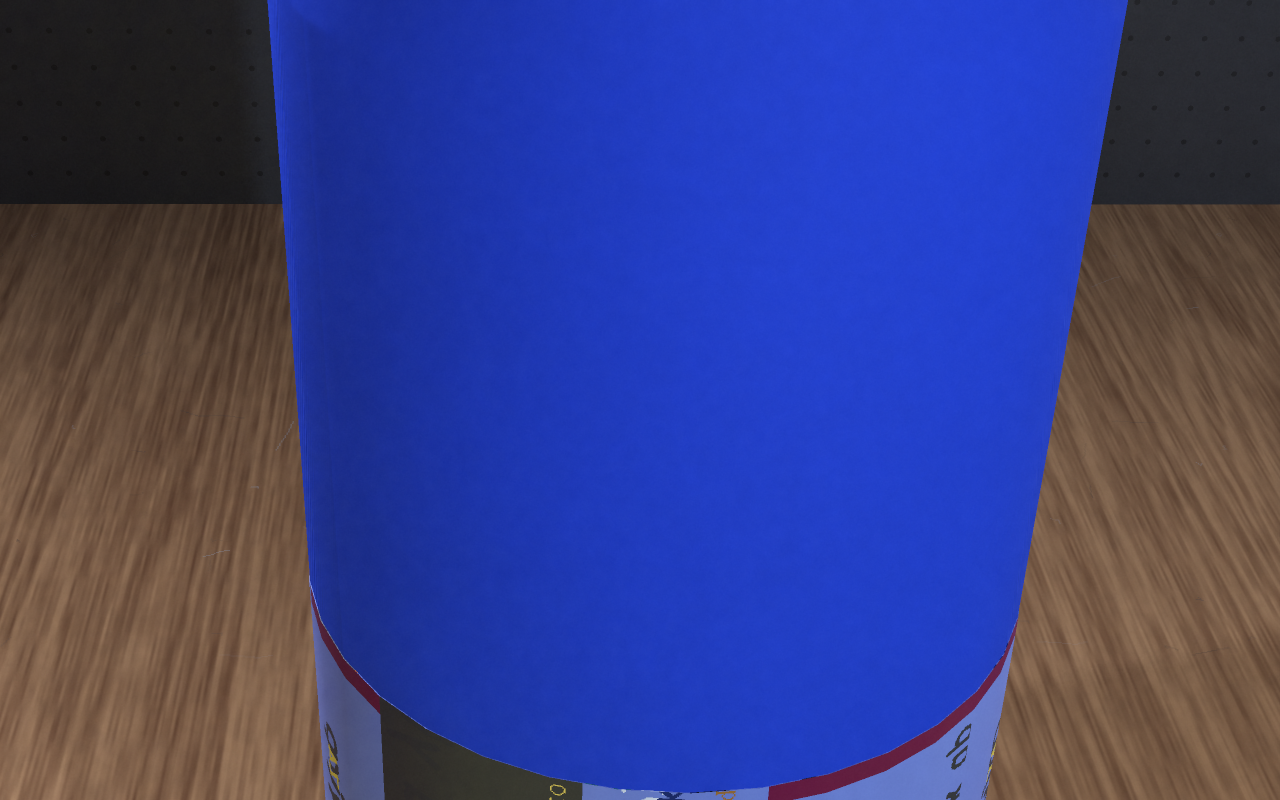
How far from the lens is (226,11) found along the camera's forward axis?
61.2 cm

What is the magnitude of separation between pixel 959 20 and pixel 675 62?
2.6 cm

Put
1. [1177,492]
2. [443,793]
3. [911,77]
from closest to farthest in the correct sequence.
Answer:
[911,77], [443,793], [1177,492]

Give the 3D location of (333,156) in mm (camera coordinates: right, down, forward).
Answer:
(-29, -23, 184)

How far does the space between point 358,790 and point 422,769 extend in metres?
0.018

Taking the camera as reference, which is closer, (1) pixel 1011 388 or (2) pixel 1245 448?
(1) pixel 1011 388

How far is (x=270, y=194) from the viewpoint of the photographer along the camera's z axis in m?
0.648

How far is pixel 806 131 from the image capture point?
0.165 metres

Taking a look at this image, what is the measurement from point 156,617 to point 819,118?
0.339m

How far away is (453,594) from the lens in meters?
0.200

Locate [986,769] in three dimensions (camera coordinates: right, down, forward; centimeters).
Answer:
(4.3, 4.6, 24.0)

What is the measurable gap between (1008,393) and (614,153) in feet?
0.175

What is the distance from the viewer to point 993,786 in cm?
42.9

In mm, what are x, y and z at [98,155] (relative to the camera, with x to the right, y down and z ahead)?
(-177, -80, 636)

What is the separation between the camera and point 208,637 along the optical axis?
462 millimetres

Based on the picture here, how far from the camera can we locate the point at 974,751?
0.752 feet

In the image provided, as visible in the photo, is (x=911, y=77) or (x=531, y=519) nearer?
(x=911, y=77)

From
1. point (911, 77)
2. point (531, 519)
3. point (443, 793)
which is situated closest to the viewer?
point (911, 77)

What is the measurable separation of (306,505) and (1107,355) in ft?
1.323

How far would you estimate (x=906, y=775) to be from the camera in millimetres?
217

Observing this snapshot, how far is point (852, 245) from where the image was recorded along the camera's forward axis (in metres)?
0.173

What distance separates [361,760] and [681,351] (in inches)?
3.08
